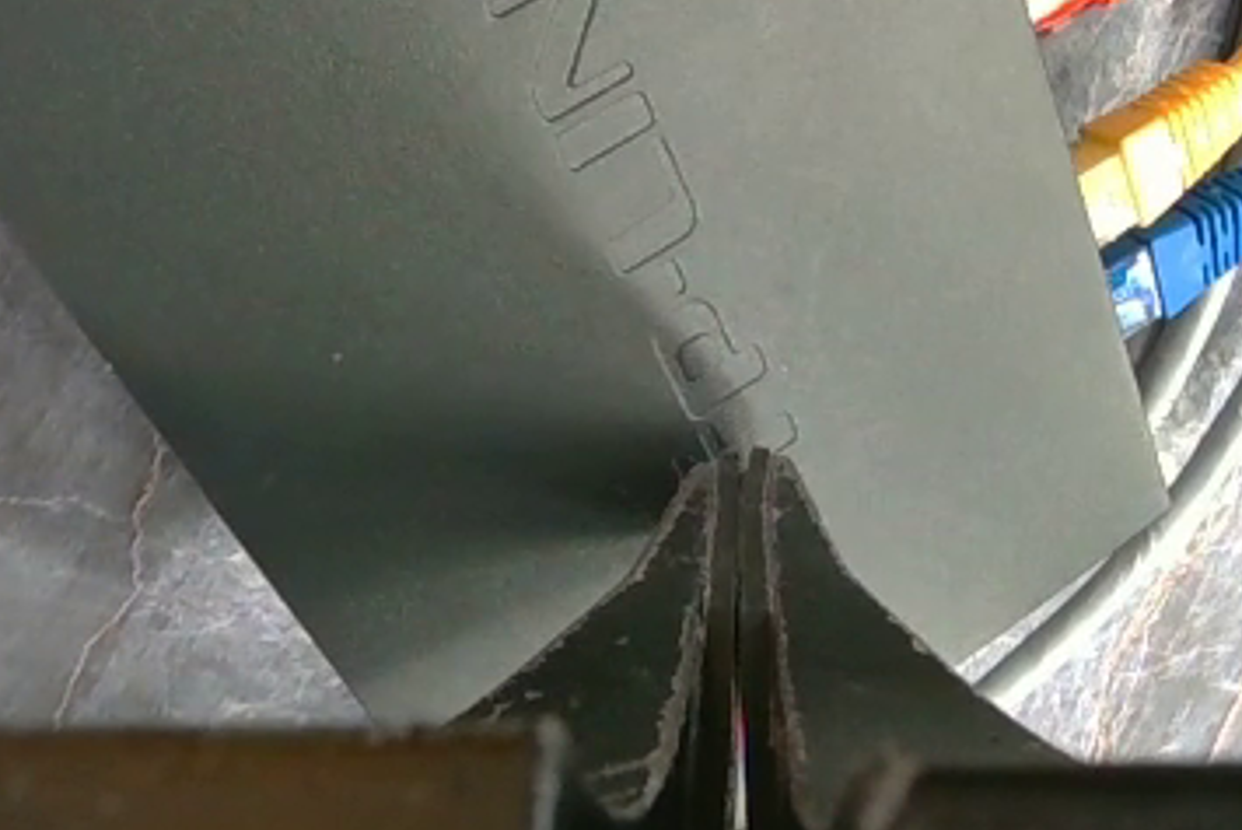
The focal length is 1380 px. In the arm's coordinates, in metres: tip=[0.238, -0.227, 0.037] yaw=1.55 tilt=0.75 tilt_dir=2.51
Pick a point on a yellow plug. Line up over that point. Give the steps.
Yellow plug: pixel (1166, 138)
Spot straight below the gripper: (722, 476)
Offset right in the picture ≈ 0.066 m
Offset up in the picture ≈ 0.031 m
Picture right, in the arm's axes = (cos(yaw), sin(yaw)) = (cos(1.55), sin(1.55)) = (0.021, 1.000)
Picture up, in the arm's axes = (-sin(yaw), cos(yaw)) = (-1.000, 0.021)
Move = offset right × picture right + offset up × picture up = 0.066 × (0.021, 1.000) + 0.031 × (-1.000, 0.021) = (-0.030, 0.067) m
Target = tip + move = (0.238, -0.227) + (-0.030, 0.067) = (0.208, -0.160) m
Distance to move = √((-0.030)² + 0.067²) = 0.073 m
Lined up already (within 0.02 m)? 0.073 ≥ 0.02, so no
